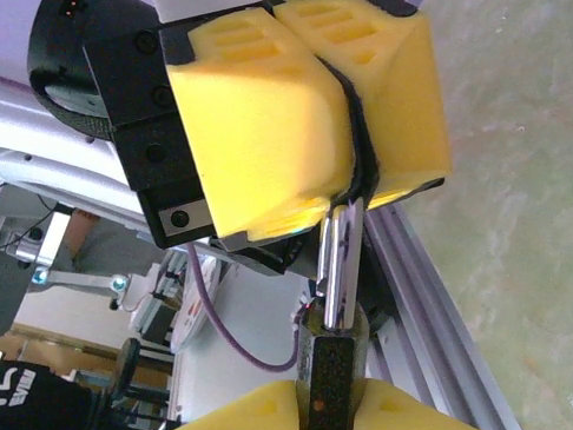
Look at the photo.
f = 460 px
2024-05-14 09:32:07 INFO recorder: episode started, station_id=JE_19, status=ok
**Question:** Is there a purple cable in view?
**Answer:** Yes, a purple cable curves below the robot arm.

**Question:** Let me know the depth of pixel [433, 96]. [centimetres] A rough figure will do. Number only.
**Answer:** 8

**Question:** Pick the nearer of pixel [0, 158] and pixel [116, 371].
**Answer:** pixel [0, 158]

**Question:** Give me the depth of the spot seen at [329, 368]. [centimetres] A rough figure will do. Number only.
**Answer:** 8

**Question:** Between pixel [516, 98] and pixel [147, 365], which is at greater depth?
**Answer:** pixel [147, 365]

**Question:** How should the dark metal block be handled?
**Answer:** Grip it firmly by its sides.

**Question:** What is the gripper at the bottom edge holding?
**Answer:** It is holding a dark block with shiny metal bars, which looks like a padlock.

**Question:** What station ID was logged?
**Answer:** JE_19

